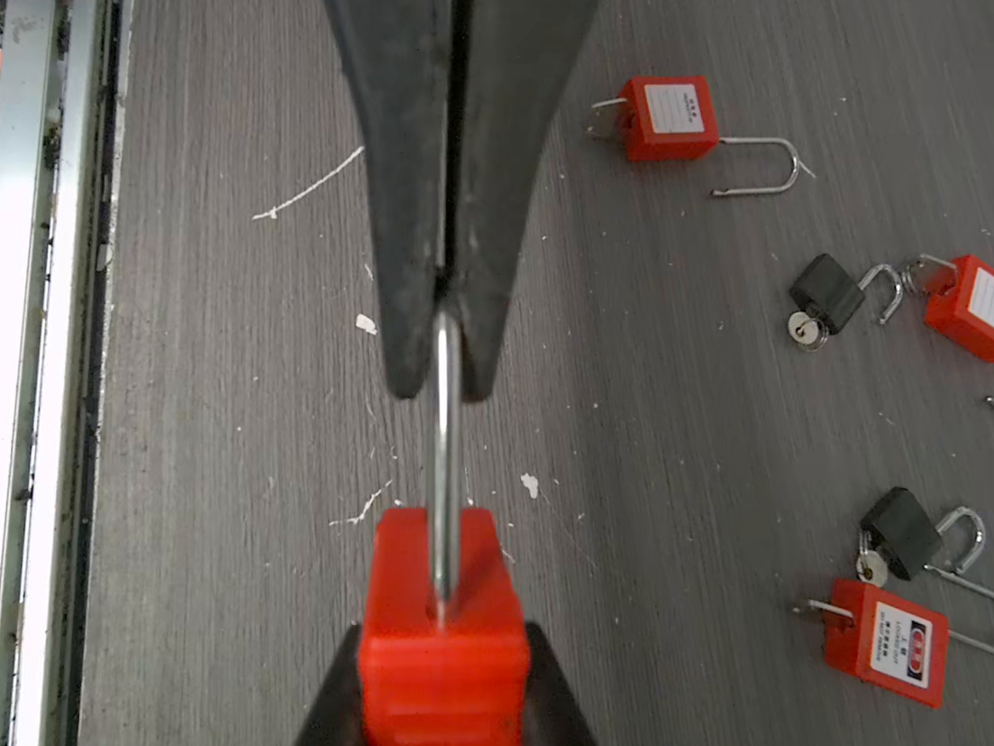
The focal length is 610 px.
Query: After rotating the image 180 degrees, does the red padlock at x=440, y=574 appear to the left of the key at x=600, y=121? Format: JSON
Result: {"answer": "no"}
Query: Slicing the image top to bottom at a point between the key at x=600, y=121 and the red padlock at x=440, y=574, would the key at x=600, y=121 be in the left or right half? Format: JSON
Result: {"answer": "right"}
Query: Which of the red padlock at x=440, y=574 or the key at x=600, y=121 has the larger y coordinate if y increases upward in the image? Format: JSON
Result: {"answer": "the key"}
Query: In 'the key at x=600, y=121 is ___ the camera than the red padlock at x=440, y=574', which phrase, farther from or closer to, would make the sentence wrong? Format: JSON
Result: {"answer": "closer to"}
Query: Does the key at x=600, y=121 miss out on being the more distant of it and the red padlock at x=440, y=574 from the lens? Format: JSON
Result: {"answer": "no"}
